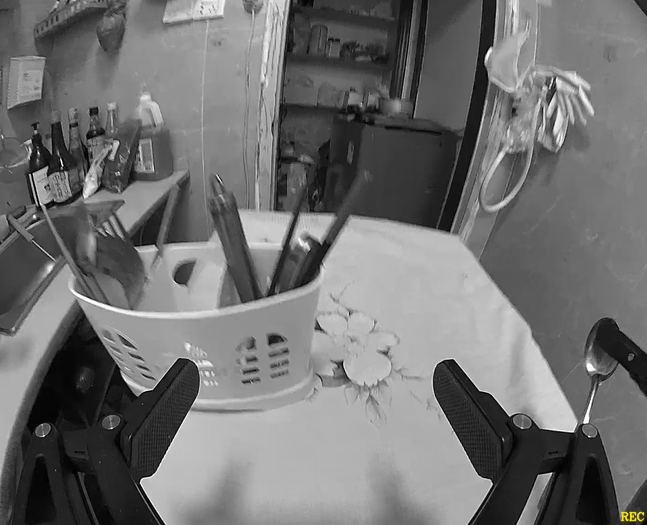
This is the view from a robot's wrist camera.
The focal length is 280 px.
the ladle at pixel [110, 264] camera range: 6.1in
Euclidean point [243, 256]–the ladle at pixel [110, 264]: 3.9in
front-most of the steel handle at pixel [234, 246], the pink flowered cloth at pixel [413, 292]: The steel handle
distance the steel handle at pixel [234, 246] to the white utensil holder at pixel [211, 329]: 2.3in
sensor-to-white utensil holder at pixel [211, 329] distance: 5.9in
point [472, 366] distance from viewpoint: 10.9in
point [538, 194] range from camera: 26.7in
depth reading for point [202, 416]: 7.8in
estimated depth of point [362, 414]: 8.7in
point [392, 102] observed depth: 49.5in
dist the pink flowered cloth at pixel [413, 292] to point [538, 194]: 26.7in
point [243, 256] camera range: 7.4in
